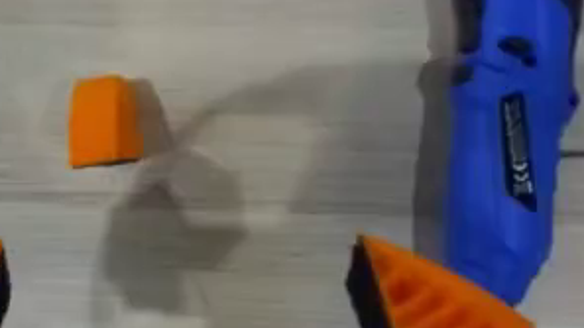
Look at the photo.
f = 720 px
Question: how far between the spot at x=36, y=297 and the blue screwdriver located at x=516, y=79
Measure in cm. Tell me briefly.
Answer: Somewhere around 25.1 cm.

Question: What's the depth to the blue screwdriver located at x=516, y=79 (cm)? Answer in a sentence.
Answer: That's 33.5 cm.

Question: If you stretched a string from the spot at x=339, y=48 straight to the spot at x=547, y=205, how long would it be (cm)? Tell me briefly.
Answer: About 12.0 cm apart.

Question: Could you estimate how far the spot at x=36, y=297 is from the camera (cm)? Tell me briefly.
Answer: Close to 35.7 cm.

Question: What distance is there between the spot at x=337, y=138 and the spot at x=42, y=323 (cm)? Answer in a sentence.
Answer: I get 17.9 cm.

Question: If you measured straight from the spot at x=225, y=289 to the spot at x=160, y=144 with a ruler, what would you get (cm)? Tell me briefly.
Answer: Around 8.2 cm, point to point.

